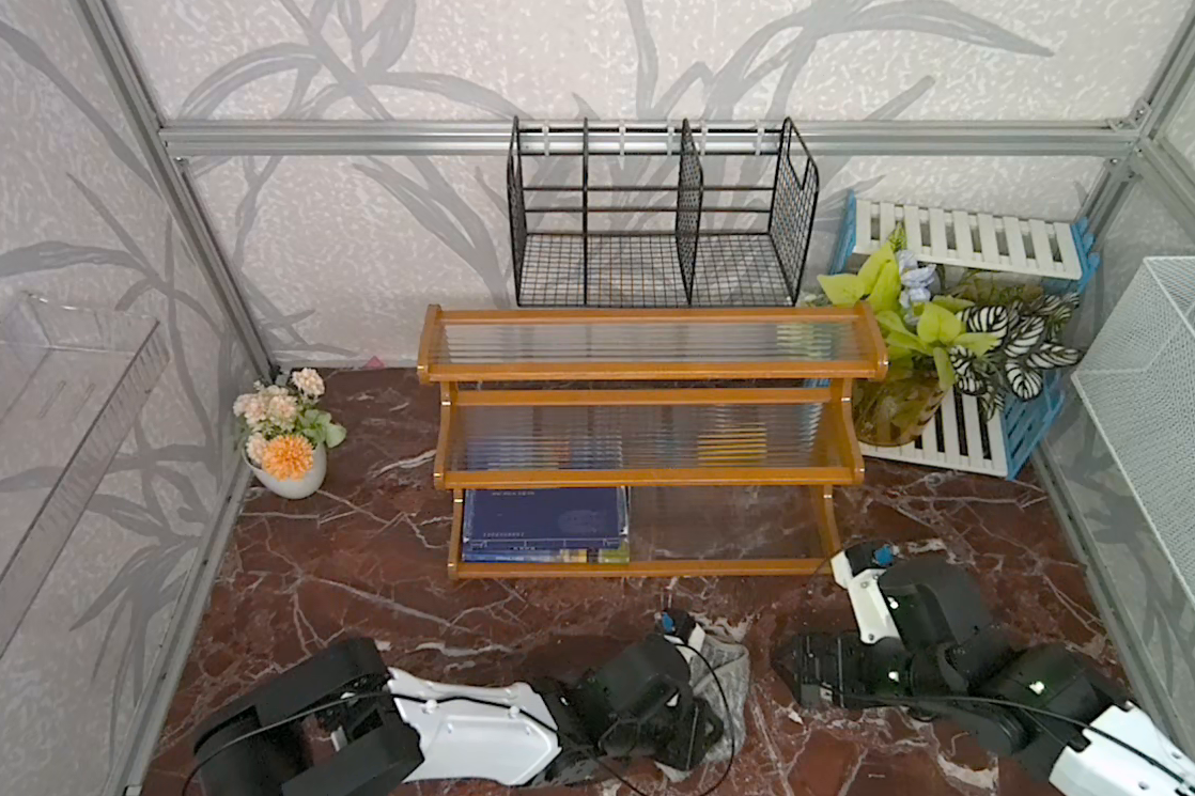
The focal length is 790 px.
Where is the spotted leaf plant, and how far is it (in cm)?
(1029, 346), 89.9 cm
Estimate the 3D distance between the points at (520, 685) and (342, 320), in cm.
75.9
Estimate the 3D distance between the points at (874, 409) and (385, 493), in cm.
69.9
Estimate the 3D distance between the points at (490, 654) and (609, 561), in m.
0.18
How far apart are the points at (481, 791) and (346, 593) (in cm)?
30.3
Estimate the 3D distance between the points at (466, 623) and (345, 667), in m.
0.47
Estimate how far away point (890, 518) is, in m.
1.06
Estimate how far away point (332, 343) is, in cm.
124.1
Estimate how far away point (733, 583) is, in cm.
99.7
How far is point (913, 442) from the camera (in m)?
1.12
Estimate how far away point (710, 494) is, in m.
1.09
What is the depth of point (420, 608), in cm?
97.2
